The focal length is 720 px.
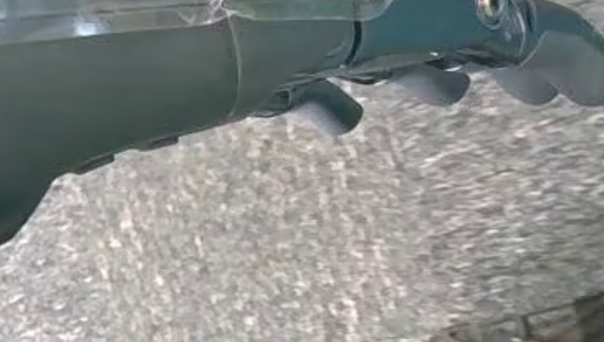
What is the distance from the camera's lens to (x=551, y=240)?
0.53 m

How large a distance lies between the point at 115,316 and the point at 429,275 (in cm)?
35.1

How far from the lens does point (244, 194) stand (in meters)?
0.68

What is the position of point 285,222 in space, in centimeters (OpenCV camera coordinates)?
(-1.2, 4.7, 66.0)

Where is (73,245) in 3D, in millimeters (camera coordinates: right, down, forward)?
(-228, 79, 795)

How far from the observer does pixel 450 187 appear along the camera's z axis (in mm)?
575

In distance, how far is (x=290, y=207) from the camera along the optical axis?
657 millimetres

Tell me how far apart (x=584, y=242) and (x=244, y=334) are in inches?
13.11

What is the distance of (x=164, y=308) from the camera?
737 millimetres

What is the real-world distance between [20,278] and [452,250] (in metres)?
0.49

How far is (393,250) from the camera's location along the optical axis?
605 millimetres

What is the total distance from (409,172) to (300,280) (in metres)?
0.14

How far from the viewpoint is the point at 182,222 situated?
2.361 ft

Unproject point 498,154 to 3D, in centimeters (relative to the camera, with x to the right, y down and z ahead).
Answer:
(15.6, -1.4, 55.4)

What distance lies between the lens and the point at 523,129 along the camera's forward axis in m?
0.54

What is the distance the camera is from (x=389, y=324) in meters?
0.61

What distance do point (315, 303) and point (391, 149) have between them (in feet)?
0.51

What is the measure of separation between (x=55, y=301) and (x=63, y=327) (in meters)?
0.03
